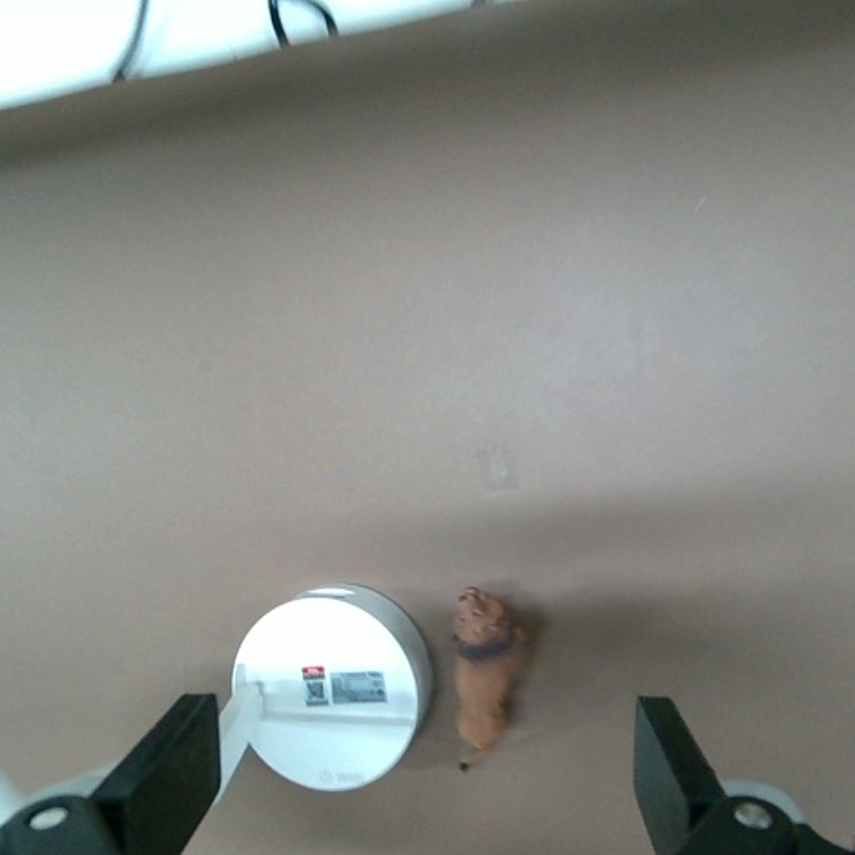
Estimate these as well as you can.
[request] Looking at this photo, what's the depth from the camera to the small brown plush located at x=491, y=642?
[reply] 36.8 cm
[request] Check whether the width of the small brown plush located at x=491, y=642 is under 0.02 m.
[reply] no
